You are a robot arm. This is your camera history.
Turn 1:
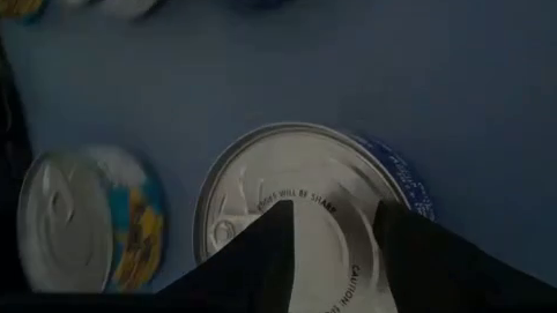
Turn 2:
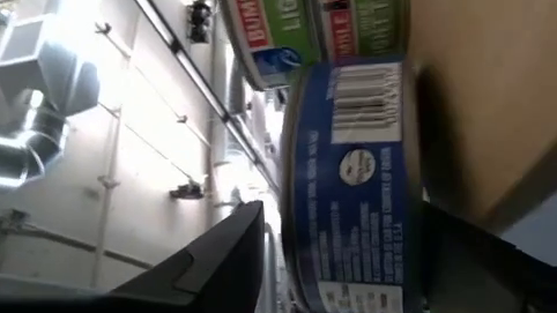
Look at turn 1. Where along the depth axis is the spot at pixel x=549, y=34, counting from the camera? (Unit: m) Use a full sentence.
The camera's distance to the spot at pixel x=549, y=34 comes out to 0.108 m.
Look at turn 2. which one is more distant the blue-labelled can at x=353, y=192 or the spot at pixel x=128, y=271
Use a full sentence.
From the camera's viewpoint, the farther of the blue-labelled can at x=353, y=192 and the spot at pixel x=128, y=271 is the spot at pixel x=128, y=271.
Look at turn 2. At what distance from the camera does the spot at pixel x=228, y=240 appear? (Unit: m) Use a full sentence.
The camera depth at the spot at pixel x=228, y=240 is 0.078 m.
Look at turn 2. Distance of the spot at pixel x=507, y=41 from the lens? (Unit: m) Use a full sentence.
The range from the camera to the spot at pixel x=507, y=41 is 0.063 m.
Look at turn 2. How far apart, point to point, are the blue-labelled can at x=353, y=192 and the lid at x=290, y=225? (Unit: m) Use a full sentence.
Going straight from the blue-labelled can at x=353, y=192 to the lid at x=290, y=225 covers 0.019 m.
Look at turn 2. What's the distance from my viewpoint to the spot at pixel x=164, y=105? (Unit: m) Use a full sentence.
The spot at pixel x=164, y=105 sits 4.039 m from the camera.
